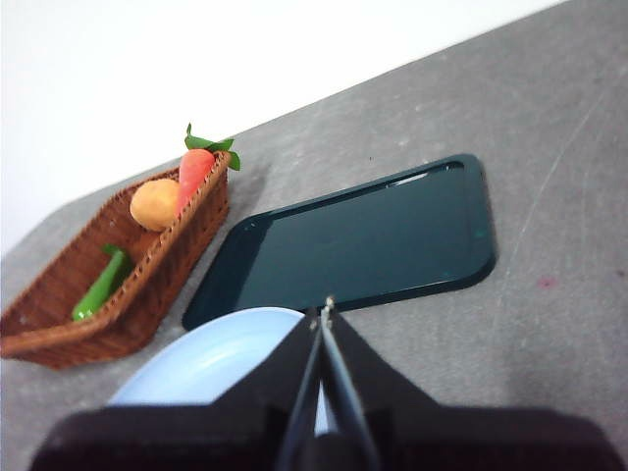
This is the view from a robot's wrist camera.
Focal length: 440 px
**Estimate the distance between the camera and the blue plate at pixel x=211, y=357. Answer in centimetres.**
33.2 centimetres

